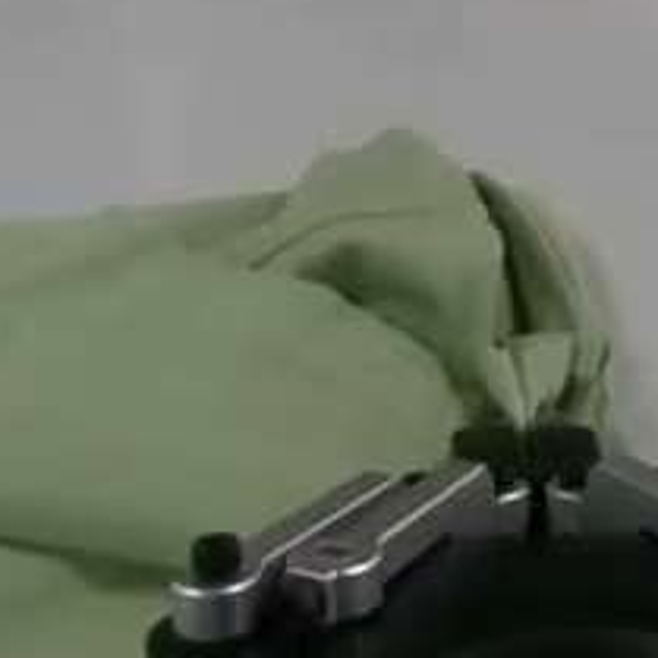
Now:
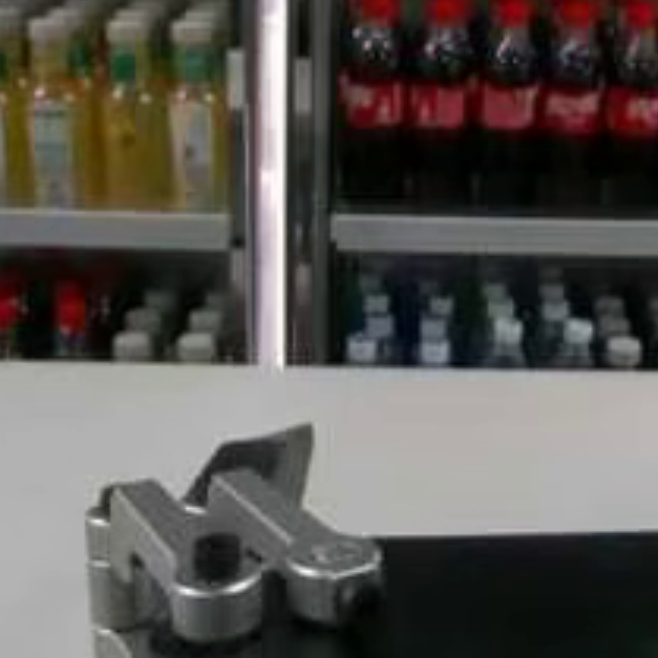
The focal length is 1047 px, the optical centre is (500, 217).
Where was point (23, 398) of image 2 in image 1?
out of view
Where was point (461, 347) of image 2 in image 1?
out of view
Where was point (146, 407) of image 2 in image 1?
out of view
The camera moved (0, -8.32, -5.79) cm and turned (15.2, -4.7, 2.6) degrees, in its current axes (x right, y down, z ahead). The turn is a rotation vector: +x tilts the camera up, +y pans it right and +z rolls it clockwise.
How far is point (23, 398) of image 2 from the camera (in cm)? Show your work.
In image 1: out of view, so can't triangulate
Estimated depth ≈ 54.2 cm
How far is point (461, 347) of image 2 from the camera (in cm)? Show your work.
In image 1: out of view, so can't triangulate
Estimated depth ≈ 124.8 cm
